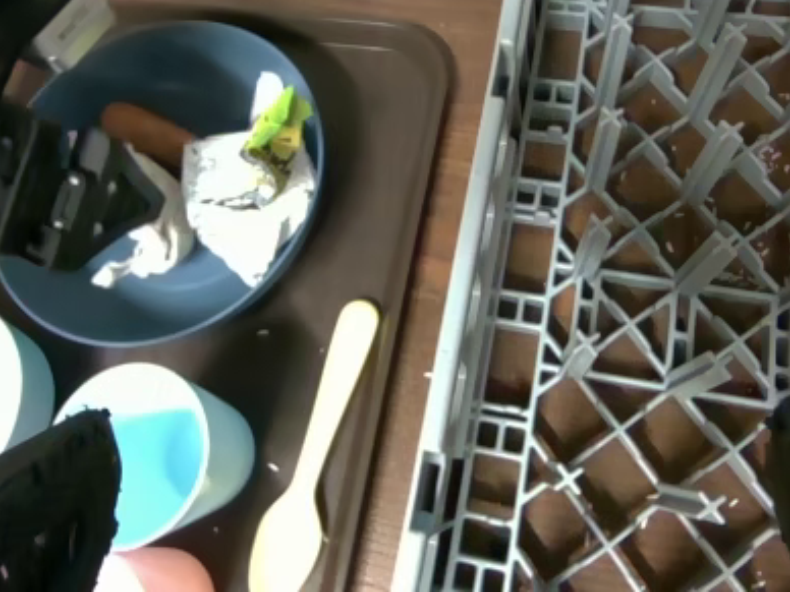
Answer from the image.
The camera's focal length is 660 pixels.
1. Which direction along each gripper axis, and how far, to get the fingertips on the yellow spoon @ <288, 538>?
Left by 74 millimeters / down by 216 millimeters / forward by 167 millimeters
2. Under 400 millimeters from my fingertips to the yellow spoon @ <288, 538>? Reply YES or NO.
YES
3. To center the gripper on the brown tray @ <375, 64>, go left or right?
Left
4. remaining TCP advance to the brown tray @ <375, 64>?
Approximately 370 millimeters
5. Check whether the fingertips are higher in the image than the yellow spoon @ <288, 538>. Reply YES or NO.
YES
